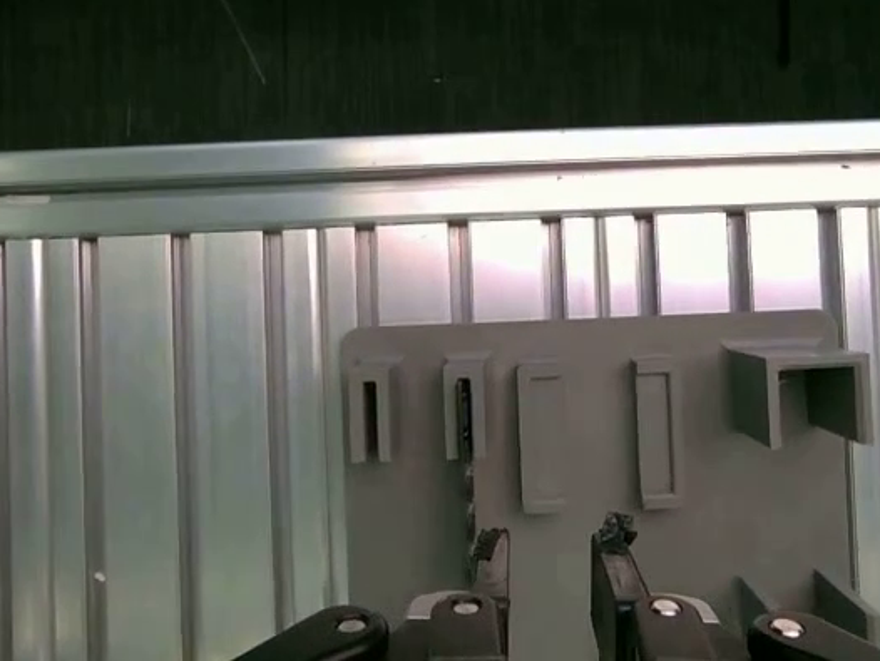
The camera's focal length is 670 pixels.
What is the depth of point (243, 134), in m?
1.086
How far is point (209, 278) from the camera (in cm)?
28.1
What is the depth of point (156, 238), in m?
0.281
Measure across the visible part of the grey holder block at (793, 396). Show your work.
True size ≈ 4.9 cm
Opposite edges: (731, 396), (869, 396)
Size in pixels = 869 − 731 = 138 px
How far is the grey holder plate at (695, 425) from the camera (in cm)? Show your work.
True size ≈ 20.7 cm
Opposite edges: (349, 499), (845, 479)
Size in pixels = √((845 − 349)² + (499 − 479)²) = 496 px
Depth = focal length × true size / size in pixels = 670 × 20.7 / 496 = 28.0 cm
